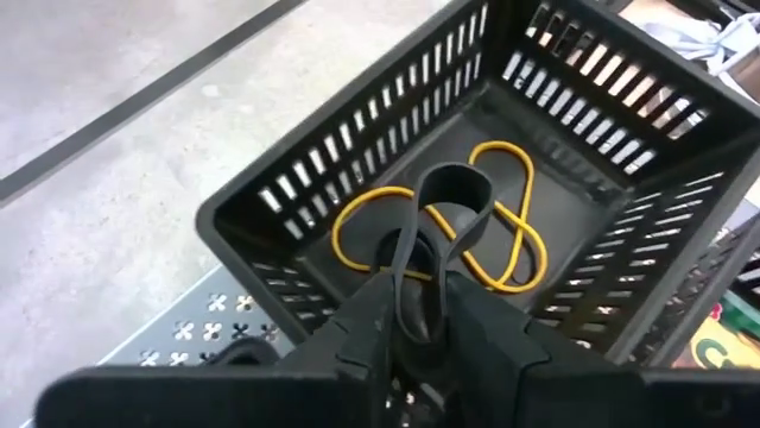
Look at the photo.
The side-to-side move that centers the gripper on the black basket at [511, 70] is 5cm right.
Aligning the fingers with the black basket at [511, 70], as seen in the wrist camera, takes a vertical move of 6cm up.
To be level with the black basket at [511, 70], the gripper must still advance 9cm.
